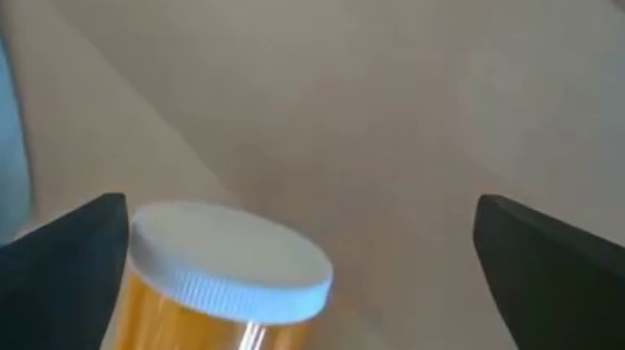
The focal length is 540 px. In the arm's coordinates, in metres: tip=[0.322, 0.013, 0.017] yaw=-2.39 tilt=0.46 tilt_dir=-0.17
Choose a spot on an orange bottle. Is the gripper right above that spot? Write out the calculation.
Orange bottle: at (211, 317)
Where the gripper would land: (331, 209)
Offset right in the picture ≈ -0.016 m
Offset up in the picture ≈ -0.015 m
Picture right, in the arm's axes = (cos(yaw), sin(yaw)) = (cos(-2.39), sin(-2.39)) = (-0.731, -0.683)
Picture up, in the arm's axes = (-sin(yaw), cos(yaw)) = (0.683, -0.731)
Move = offset right × picture right + offset up × picture up = -0.016 × (-0.731, -0.683) + (-0.015) × (0.683, -0.731) = (0.001, 0.022) m
Goal = tip + move = (0.322, 0.013) + (0.001, 0.022) = (0.323, 0.035) m
Distance to move = √(0.001² + 0.022²) = 0.022 m
Lined up (within 0.02 m)? 0.022 ≥ 0.02, so no
